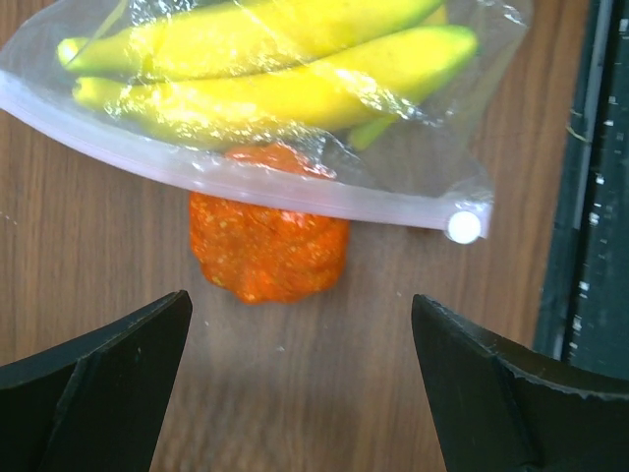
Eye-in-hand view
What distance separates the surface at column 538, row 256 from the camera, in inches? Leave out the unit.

9.2

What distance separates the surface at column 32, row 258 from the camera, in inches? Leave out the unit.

8.7

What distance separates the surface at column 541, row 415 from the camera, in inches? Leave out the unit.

2.5

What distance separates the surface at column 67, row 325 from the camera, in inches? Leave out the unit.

8.9

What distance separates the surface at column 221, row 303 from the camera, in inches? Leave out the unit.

8.9

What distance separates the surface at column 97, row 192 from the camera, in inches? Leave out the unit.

8.7

